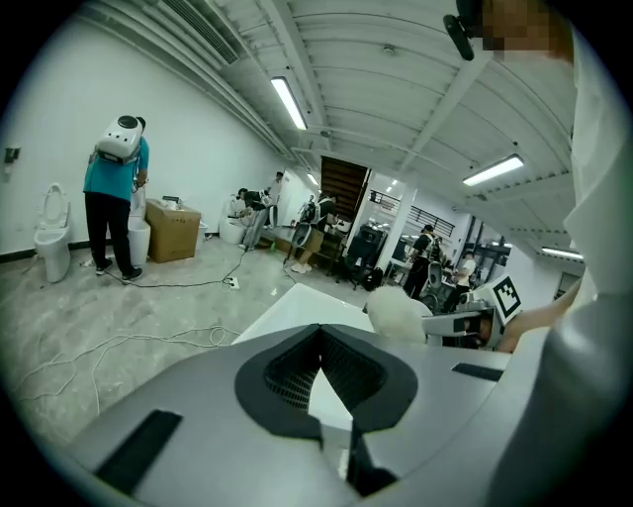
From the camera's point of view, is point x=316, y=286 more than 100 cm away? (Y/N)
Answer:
Y.
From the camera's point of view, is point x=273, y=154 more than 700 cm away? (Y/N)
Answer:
N.
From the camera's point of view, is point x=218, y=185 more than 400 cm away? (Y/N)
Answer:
N.
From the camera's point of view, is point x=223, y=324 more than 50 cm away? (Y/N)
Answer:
Y.
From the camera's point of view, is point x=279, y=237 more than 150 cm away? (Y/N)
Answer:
Y.
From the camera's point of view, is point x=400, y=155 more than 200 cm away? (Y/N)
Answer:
Y.
